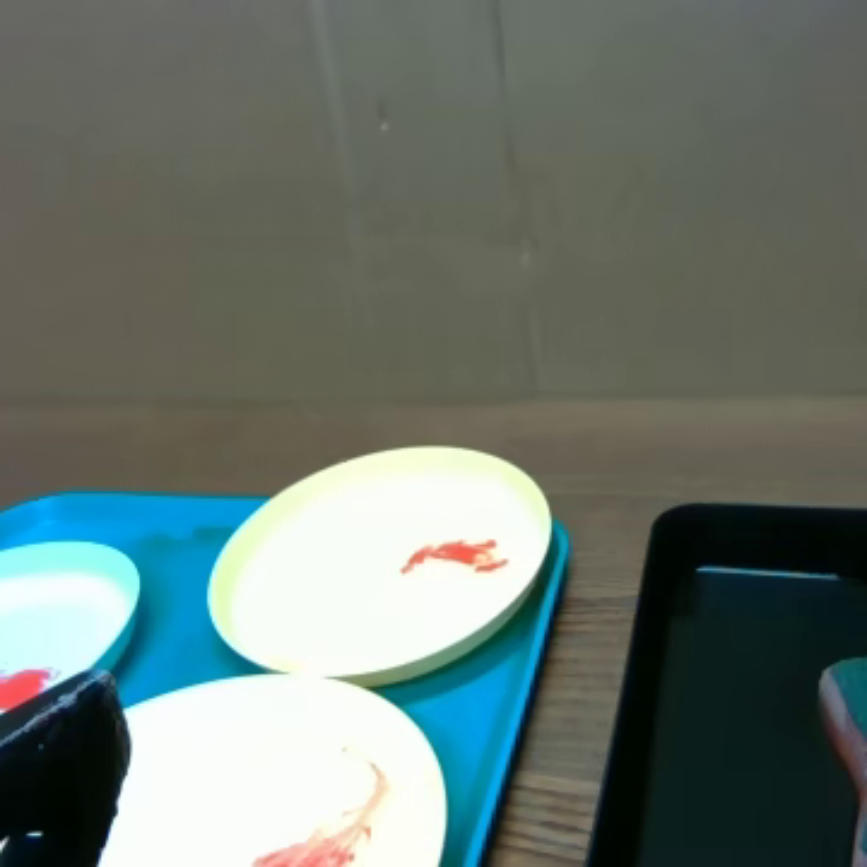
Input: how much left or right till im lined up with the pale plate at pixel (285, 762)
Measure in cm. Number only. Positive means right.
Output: -8.7
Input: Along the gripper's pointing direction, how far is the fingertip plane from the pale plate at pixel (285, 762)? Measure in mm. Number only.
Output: 164
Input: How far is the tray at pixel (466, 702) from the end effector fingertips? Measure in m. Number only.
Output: 0.264
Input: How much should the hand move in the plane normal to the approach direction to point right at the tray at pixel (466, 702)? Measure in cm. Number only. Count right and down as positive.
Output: -1.4, 18.1
